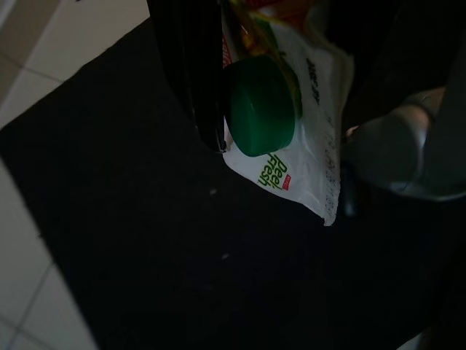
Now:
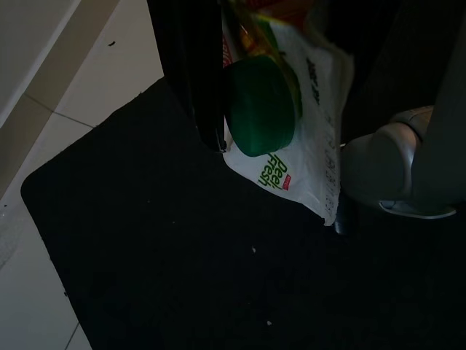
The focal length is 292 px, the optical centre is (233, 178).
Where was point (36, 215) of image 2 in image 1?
out of view
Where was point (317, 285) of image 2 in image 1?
[246, 217]
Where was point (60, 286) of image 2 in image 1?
out of view
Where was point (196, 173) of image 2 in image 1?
[134, 114]
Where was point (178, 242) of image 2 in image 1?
[114, 182]
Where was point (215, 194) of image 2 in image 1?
[152, 134]
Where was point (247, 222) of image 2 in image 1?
[183, 161]
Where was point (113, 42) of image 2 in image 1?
out of view
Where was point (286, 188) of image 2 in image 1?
on the gripper
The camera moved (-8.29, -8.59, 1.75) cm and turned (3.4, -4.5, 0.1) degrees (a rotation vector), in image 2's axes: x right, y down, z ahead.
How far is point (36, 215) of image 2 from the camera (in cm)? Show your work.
Same point in image 1: out of view, so can't triangulate
Depth ≈ 70.8 cm
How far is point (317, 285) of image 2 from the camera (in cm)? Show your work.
Same point in image 1: (246, 217)
Lens distortion: small
With the camera's turn undone = (246, 217) rotated by (-3.4, 4.5, -0.1) degrees = (269, 235)
Disparity in y = 235 - 285 = -50 px
Pixels from centre = 235 - 178 = 57 px
Depth = (focal length · move down - pixels from centre · move ahead) / disparity = (292 · (-8.59) - 57 · 1.75) / (-50) = (-2508.28 - 99.75) / (-50) = -2608.03 / (-50) = 52.2 cm
